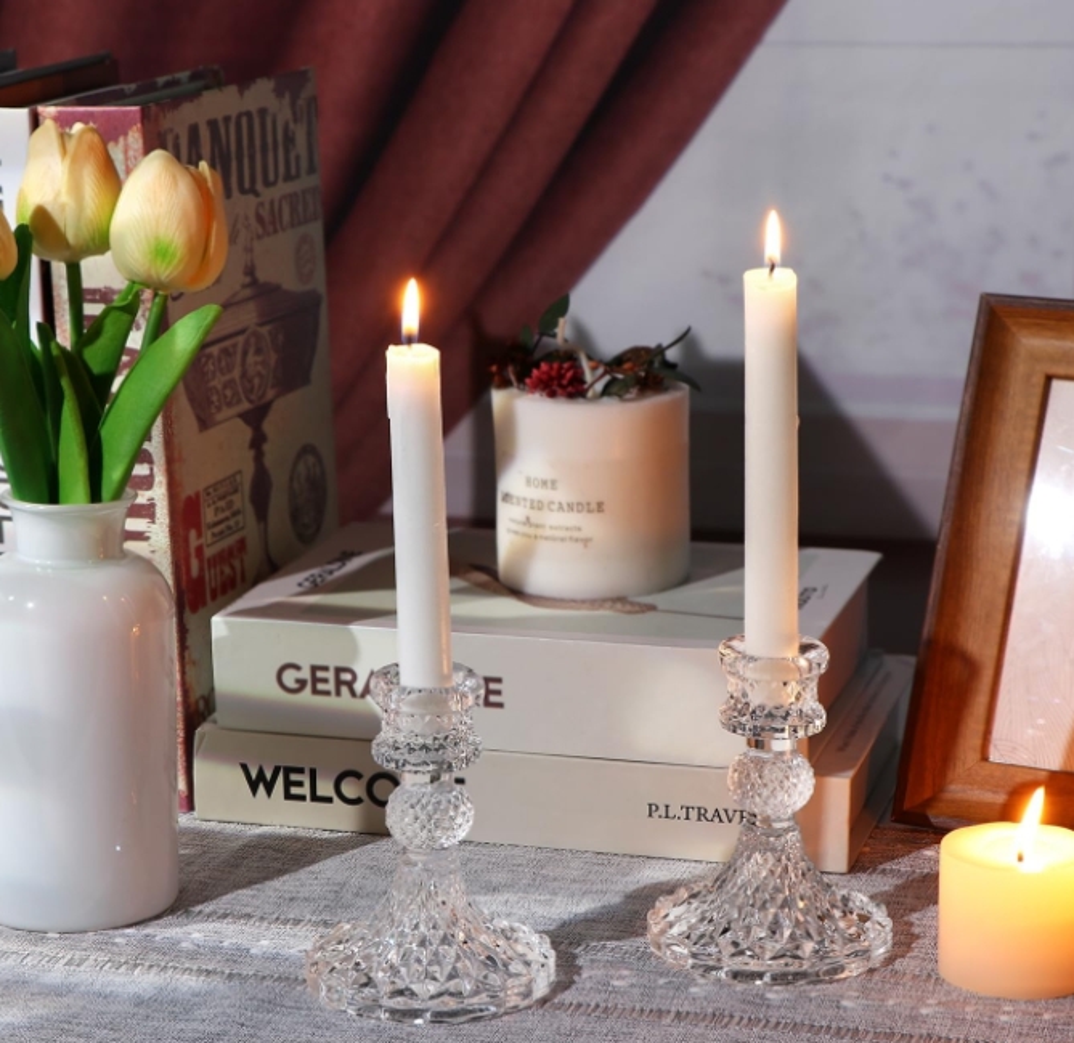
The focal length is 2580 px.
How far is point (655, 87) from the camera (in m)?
1.196
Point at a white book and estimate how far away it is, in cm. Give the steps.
Position in the image: (570, 788)
Edges: (199, 793), (893, 779)
Apparent size = sqrt((893 - 199)**2 + (793 - 779)**2) = 694 px
Physical size ~ 27.8 cm
Depth = focal length * physical size / apparent size = 2580 * 27.8 / 694 = 103.3 cm
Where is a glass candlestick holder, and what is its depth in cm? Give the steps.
Position in the image: (429, 886)
Edges: (426, 690), (432, 1021)
Apparent size = sqrt((432 - 426)**2 + (1021 - 690)**2) = 331 px
Physical size ~ 11.7 cm
Depth = focal length * physical size / apparent size = 2580 * 11.7 / 331 = 91.2 cm
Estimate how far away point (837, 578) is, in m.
1.092
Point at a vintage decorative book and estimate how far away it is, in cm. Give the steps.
Position in the image: (244, 373)
Edges: (187, 803), (244, 84)
Apparent size = sqrt((244 - 187)**2 + (803 - 84)**2) = 721 px
Physical size ~ 31.1 cm
Depth = focal length * physical size / apparent size = 2580 * 31.1 / 721 = 111.3 cm
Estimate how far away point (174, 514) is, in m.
1.065
